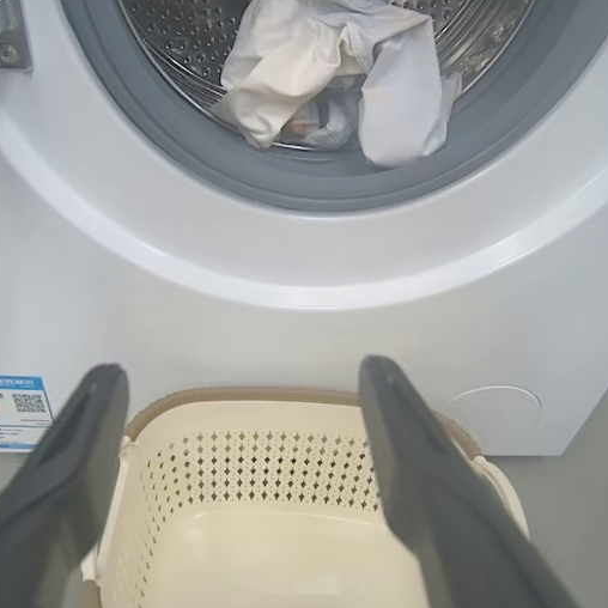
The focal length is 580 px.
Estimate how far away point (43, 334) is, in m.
0.44
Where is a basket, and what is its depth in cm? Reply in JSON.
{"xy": [256, 606], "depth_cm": 46.9}
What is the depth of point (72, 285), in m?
0.41
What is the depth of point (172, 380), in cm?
47.7
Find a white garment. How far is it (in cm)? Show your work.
Position in the image: (321, 31)
Edges: (236, 39), (453, 101)
Span in the image = √((453 - 236)² + (101 - 39)²) = 226 px
Real span ≈ 15.2 cm
Depth = focal length × real span / span in the image = 580 × 15.2 / 226 = 39.0 cm
